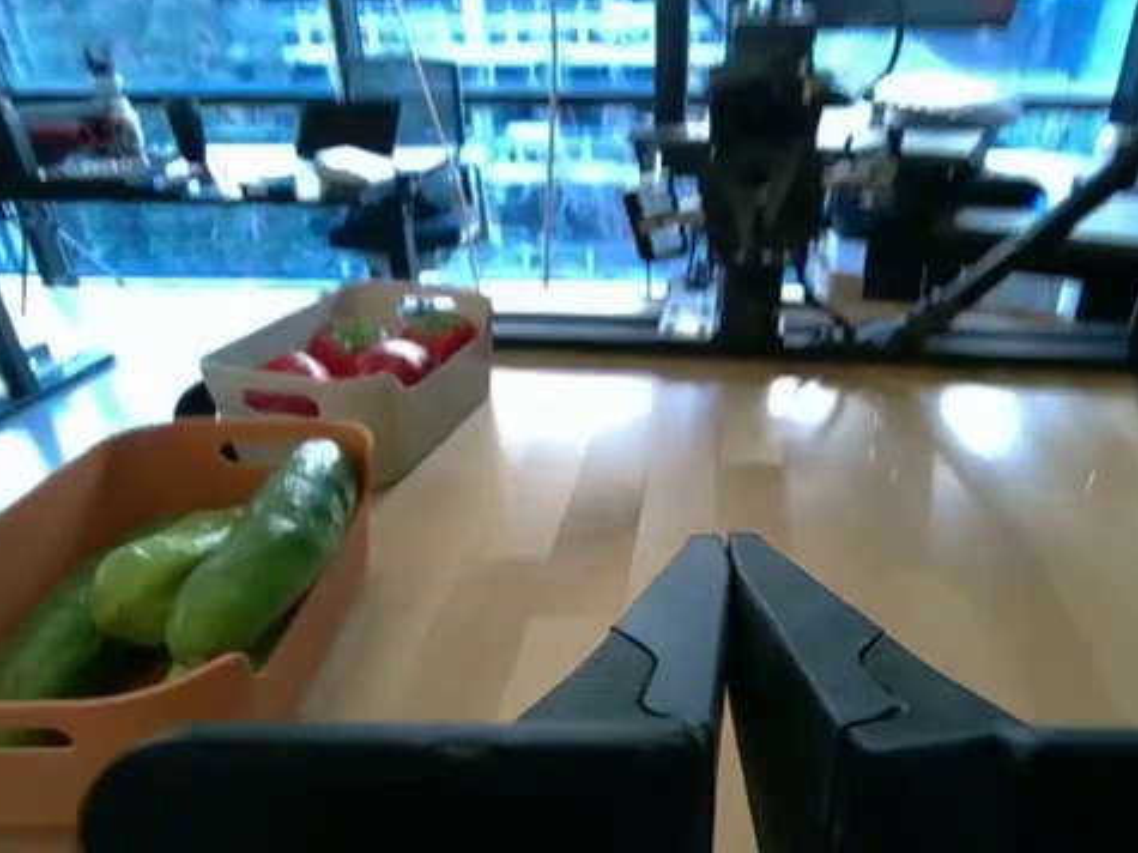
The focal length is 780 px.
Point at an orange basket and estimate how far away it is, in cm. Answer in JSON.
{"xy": [159, 473], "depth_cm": 42.4}
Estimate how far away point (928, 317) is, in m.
0.69
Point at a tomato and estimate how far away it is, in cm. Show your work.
Pixel: (394, 358)
Edge pixels: (362, 352), (430, 368)
Span in pixels = √((430 − 362)² + (368 − 352)²) = 70 px
Actual span ≈ 4.9 cm
Depth = focal length × actual span / span in pixels = 780 × 4.9 / 70 = 54.6 cm
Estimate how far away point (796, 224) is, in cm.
49.2
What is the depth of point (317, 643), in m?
0.36
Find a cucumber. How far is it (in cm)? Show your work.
Pixel: (250, 581)
Edge pixels: (230, 532), (305, 593)
Span in pixels = √((305 − 230)² + (593 − 532)²) = 97 px
Actual span ≈ 3.8 cm
Depth = focal length × actual span / span in pixels = 780 × 3.8 / 97 = 30.6 cm
